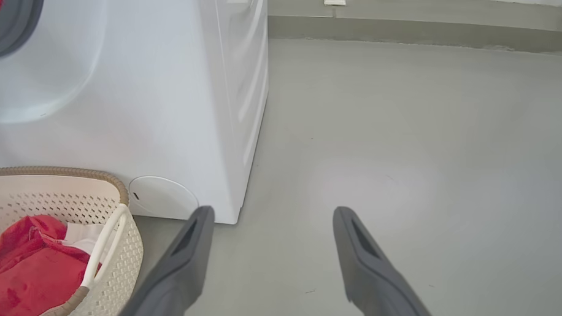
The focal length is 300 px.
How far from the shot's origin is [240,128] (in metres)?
0.490

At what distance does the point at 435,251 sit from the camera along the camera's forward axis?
502 mm

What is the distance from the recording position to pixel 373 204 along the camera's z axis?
570mm

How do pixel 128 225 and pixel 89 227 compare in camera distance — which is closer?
pixel 128 225

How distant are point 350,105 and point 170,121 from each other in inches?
21.60

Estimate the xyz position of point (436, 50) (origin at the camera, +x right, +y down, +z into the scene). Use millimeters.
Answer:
(490, -340, 1019)

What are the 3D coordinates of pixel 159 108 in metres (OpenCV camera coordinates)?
(-0.136, -0.056, 0.336)

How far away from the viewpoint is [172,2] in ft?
0.854

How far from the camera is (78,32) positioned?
302 millimetres

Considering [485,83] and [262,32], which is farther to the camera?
[485,83]

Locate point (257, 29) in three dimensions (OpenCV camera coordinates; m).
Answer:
(-0.045, -0.234, 0.574)

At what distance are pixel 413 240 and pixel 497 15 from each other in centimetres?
93.5

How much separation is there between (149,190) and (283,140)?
0.337 m

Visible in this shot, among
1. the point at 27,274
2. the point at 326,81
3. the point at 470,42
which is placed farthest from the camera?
the point at 470,42

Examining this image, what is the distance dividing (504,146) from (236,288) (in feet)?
2.151

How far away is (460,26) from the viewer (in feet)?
3.265

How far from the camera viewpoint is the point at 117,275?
365 millimetres

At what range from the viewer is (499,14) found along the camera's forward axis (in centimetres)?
105.7

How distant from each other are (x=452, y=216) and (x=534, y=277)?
0.490 ft

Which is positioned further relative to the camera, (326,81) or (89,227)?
(326,81)

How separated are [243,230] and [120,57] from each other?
0.331 metres

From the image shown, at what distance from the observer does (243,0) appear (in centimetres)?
44.3

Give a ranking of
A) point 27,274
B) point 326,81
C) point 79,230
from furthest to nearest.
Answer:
point 326,81
point 79,230
point 27,274
